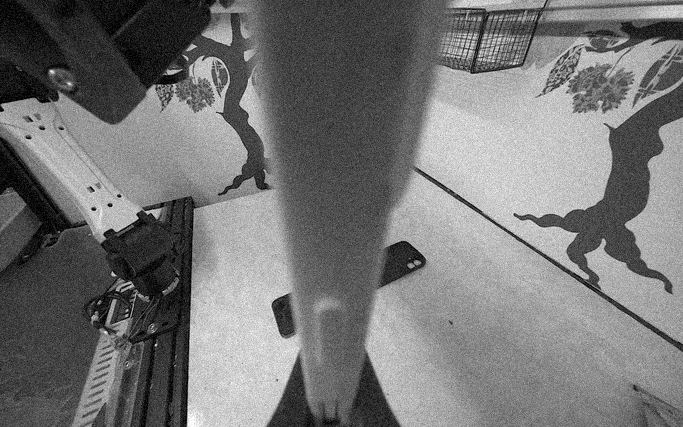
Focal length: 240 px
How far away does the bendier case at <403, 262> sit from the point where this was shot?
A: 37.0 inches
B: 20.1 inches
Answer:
B
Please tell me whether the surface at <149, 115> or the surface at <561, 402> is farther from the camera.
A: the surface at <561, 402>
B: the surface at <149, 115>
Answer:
B
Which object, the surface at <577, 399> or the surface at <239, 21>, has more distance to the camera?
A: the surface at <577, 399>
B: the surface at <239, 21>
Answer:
B
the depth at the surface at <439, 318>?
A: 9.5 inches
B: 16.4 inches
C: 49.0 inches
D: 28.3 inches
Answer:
B
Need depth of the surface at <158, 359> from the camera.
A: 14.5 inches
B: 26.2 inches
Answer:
A
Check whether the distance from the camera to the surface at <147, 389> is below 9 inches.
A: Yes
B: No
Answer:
B
